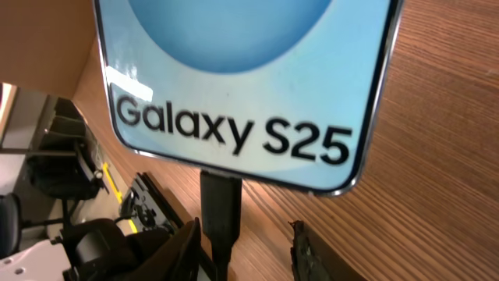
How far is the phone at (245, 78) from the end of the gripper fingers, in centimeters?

About 6.2 cm.

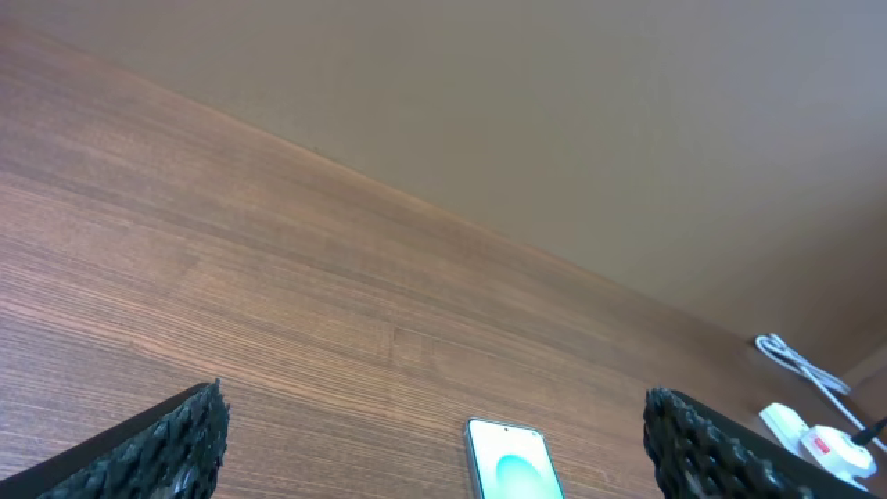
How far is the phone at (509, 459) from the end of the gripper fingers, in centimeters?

About 25.7 cm.

